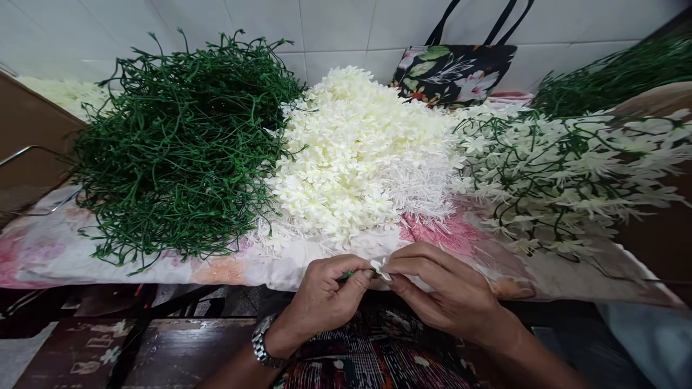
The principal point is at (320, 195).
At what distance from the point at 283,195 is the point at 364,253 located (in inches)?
6.03

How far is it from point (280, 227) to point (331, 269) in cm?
11.6

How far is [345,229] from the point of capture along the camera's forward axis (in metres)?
0.244

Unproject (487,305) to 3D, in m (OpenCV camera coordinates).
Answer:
(0.119, 0.104, 0.122)

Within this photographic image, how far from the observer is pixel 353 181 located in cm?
25.2

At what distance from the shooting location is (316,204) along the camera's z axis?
23.1 centimetres

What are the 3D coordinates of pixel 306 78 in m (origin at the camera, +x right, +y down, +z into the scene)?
(-0.033, -0.415, 0.459)

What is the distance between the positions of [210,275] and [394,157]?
329 millimetres

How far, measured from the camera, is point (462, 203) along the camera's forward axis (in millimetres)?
277

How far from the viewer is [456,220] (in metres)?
0.258

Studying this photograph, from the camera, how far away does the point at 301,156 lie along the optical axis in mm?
249

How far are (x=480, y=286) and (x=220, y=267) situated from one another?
0.912 ft

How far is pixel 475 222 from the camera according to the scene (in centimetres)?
25.6

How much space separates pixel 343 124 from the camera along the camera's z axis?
10.17 inches

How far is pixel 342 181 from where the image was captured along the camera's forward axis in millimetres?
261

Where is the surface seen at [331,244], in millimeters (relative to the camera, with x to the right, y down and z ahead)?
(17, 91, 240)

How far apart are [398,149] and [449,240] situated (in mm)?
189

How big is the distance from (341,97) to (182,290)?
142.6 cm
